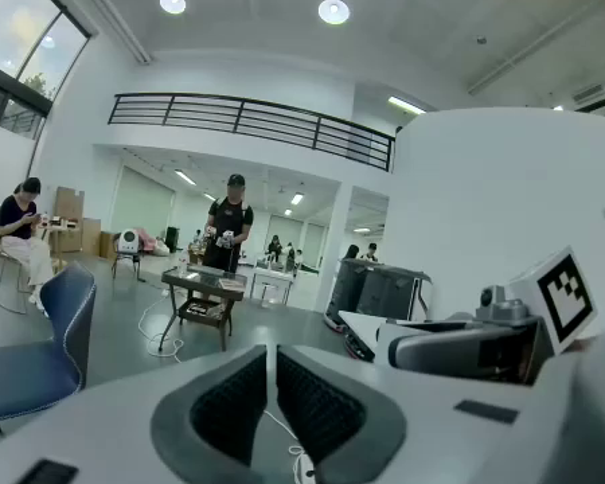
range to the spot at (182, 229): 7049 mm
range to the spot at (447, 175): 2356 mm
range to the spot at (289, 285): 3559 mm
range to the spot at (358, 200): 4500 mm
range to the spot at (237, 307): 2819 mm
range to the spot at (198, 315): 1373 mm
